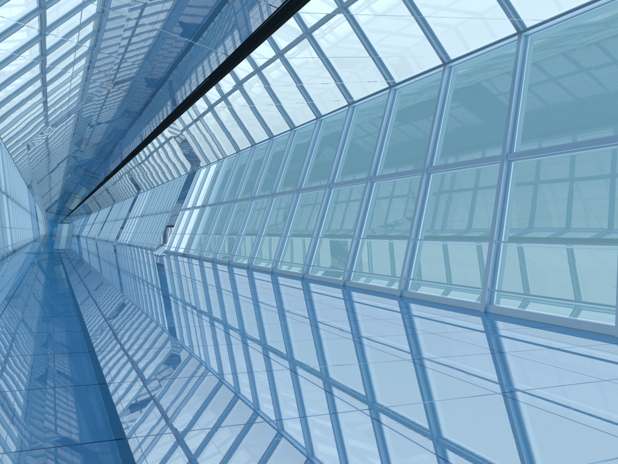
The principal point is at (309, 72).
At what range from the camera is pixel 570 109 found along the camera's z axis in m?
54.8

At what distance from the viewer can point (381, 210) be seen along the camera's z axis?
4015 centimetres

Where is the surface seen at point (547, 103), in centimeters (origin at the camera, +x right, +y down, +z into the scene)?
(2541, 330, 5439)

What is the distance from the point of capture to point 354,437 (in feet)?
7.88

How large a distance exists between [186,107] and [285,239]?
206 inches

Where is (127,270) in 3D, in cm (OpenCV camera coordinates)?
(-447, 487, 1256)

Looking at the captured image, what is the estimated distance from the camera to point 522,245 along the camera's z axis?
4842 cm

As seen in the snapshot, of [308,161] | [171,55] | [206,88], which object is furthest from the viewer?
[308,161]

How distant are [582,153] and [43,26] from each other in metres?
56.7

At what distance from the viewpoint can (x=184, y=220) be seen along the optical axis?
923 inches

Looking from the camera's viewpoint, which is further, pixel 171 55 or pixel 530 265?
pixel 530 265

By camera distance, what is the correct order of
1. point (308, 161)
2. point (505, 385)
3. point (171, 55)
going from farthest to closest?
point (308, 161), point (171, 55), point (505, 385)

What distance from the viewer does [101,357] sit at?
378cm

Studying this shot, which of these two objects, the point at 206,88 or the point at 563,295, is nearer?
the point at 206,88

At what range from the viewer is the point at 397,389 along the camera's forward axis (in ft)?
10.5

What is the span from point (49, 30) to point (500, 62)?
5200 cm

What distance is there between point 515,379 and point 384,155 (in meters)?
39.9

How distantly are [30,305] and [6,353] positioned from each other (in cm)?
282

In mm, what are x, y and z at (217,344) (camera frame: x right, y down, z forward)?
(-780, 2319, 4360)

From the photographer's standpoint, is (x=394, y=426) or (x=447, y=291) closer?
(x=394, y=426)

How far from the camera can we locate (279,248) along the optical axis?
14.3 m

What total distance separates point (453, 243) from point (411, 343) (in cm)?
4332

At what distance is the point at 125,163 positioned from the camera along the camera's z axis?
21.7m
